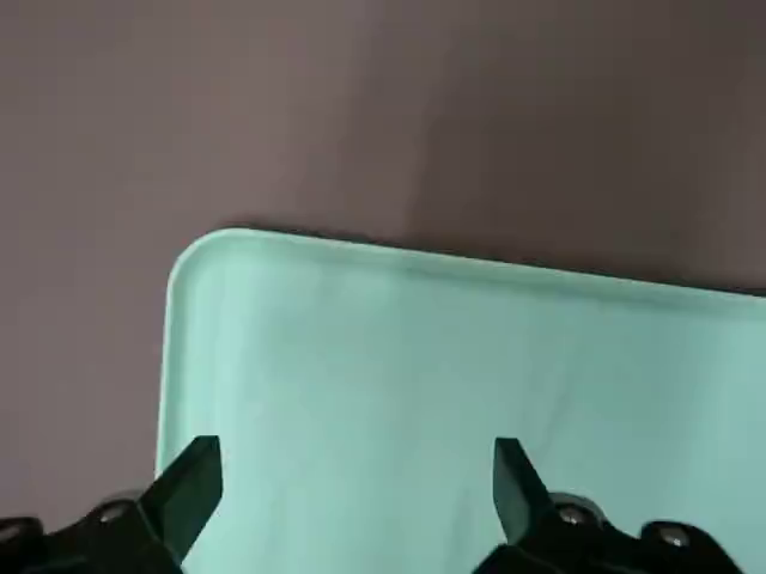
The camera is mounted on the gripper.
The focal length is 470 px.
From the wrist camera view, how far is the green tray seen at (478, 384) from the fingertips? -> 0.094 meters
